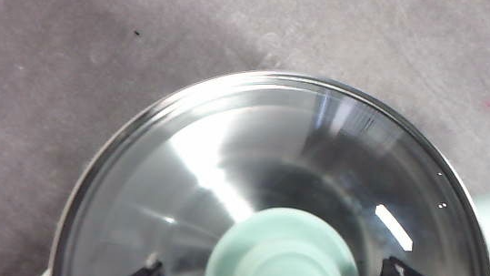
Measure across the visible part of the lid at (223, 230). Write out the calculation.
True span ~ 15.4 cm
Endpoints: (59, 230), (479, 232)
Apparent span = sqrt((479 - 59)**2 + (232 - 230)**2) = 420 px
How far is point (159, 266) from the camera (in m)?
0.12
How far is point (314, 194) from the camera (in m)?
0.16
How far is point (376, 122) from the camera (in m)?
0.16
